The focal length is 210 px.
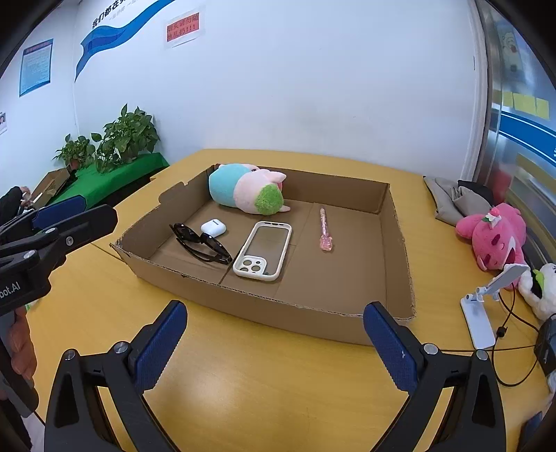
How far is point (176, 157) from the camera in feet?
3.62

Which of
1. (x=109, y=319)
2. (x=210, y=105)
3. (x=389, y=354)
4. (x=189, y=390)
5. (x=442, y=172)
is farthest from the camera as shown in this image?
(x=210, y=105)

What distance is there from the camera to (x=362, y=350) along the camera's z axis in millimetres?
232

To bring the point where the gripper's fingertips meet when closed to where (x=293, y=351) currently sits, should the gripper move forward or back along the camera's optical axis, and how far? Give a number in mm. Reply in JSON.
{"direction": "forward", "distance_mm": 110}

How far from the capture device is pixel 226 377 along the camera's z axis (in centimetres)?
21.1

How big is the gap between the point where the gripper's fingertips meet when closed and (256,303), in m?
0.10

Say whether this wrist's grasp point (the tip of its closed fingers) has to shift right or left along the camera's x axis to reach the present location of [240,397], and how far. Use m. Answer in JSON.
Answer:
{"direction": "left", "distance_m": 0.041}

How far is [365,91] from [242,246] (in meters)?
0.75

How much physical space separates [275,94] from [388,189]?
2.152ft

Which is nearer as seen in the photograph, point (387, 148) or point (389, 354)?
point (389, 354)

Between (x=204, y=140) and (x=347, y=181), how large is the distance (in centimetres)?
85.0

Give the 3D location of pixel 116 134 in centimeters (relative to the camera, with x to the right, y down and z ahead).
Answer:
(-91.2, -60.4, 86.3)

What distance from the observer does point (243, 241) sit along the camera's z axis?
0.40 meters

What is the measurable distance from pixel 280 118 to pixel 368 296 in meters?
0.81

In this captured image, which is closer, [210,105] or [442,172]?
[442,172]

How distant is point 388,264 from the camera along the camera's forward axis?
0.32 meters

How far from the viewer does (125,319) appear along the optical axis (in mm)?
261

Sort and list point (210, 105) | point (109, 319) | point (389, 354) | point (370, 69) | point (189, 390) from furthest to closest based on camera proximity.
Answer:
point (210, 105), point (370, 69), point (109, 319), point (189, 390), point (389, 354)

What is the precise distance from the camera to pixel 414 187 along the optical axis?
2.064ft

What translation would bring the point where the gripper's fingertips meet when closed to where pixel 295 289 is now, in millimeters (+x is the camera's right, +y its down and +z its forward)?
(29, 37, 181)

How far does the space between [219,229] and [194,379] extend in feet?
0.89

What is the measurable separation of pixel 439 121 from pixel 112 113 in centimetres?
195.9

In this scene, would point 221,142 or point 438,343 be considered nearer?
point 438,343

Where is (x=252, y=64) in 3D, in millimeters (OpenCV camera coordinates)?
(-99, -746, 682)

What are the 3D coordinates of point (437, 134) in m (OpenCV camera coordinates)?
(0.661, -0.430, 0.606)

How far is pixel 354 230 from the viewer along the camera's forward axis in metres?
0.42

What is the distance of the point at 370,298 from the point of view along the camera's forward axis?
290 mm
